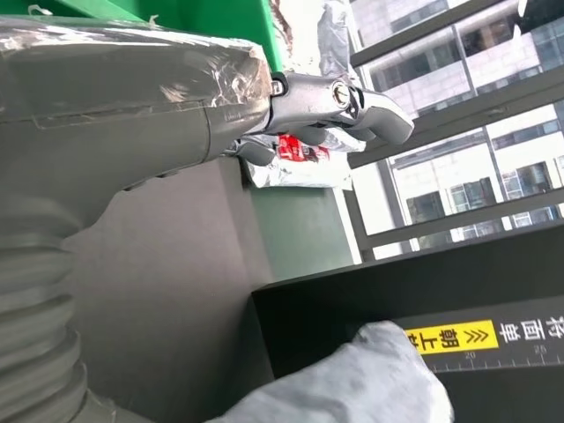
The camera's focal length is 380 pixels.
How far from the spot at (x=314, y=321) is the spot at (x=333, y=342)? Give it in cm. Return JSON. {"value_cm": 2.7}
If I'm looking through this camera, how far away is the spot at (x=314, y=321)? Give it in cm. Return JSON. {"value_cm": 36.3}
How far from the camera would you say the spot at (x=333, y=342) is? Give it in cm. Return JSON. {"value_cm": 35.2}
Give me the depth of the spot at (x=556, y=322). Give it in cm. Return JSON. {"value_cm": 25.8}
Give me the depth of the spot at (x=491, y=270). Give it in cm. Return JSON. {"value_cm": 28.0}
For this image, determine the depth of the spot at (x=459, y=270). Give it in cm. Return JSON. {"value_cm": 29.2}
